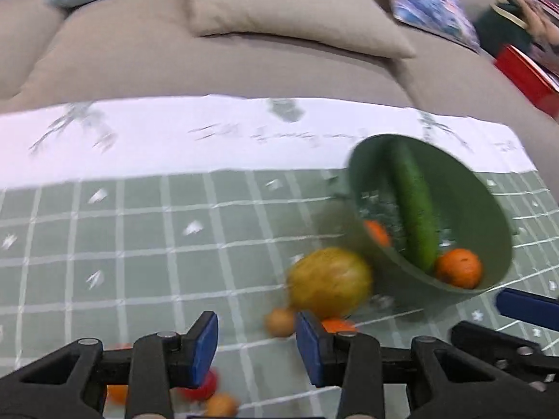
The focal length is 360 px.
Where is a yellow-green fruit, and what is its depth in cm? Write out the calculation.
Position in the image: (328, 284)
Opposite edges: (288, 289), (372, 276)
Size in pixels = √((372 − 288)² + (289 − 276)²) = 85 px
Actual size ≈ 6.9 cm
Distance = focal length × actual size ÷ size in pixels = 360 × 6.9 ÷ 85 = 29.2 cm
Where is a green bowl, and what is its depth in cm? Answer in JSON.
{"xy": [476, 218], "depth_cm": 36.4}
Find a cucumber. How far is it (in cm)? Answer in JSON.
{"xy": [414, 201], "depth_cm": 34.1}
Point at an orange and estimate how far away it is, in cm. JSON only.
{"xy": [460, 267], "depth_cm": 31.2}
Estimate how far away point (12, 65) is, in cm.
48.2
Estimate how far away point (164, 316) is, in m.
0.29
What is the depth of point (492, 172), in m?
0.52
